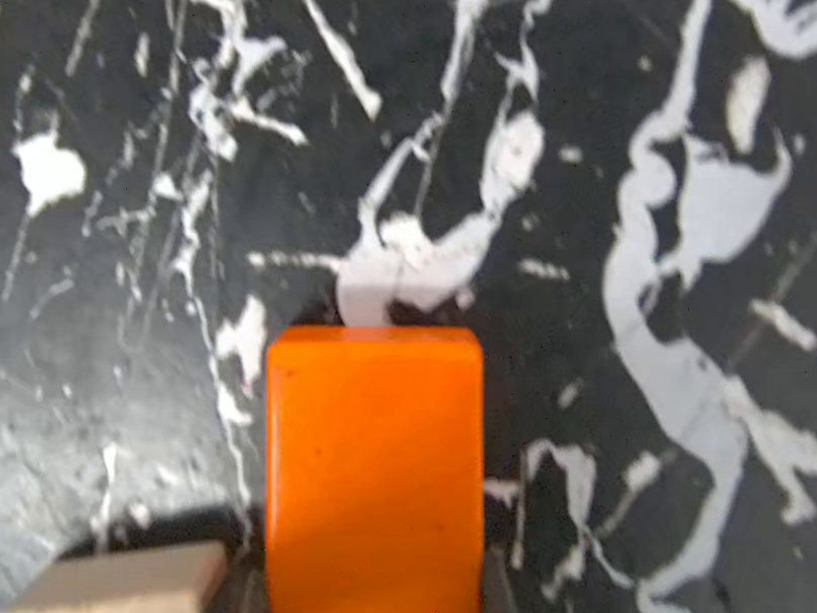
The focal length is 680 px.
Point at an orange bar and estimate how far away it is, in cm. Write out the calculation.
Pixel: (375, 392)
Endpoints: (266, 570), (479, 570)
Span in the image = 479 - 266 = 213 px
Physical span ~ 2.7 cm
Distance from the camera = focal length * physical span / span in the image = 680 * 2.7 / 213 = 8.6 cm
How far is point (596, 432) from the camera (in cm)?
10.3
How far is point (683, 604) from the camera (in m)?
0.102
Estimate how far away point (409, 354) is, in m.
0.086
